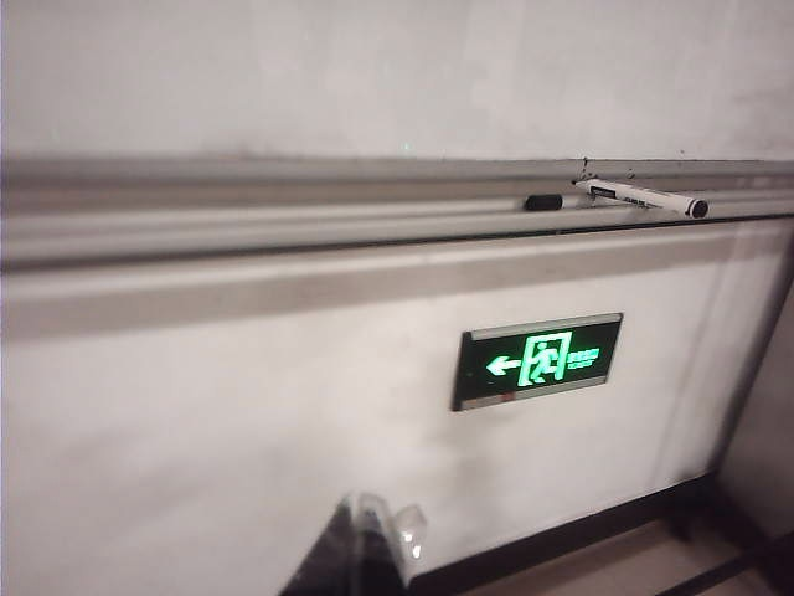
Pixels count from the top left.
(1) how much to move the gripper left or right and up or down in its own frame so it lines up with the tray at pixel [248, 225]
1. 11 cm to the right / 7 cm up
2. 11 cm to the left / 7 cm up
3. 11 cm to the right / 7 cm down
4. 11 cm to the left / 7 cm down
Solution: 4. 11 cm to the left / 7 cm down
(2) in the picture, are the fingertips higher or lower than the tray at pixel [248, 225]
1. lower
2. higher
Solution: 1. lower
